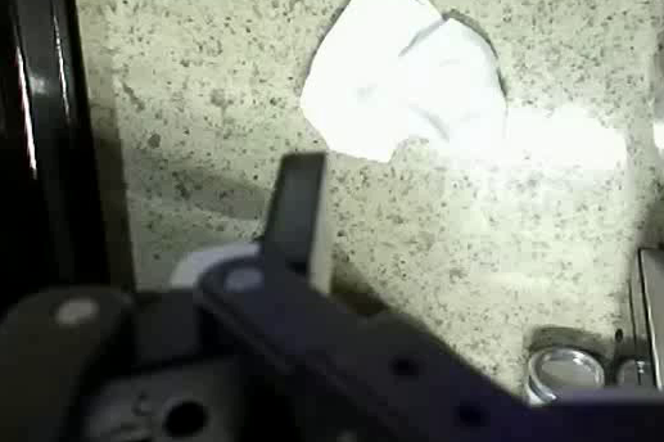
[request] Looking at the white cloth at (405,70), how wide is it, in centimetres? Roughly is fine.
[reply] Just about 12 centimetres.
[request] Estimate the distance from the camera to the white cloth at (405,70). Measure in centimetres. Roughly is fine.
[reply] Roughly 56 centimetres.
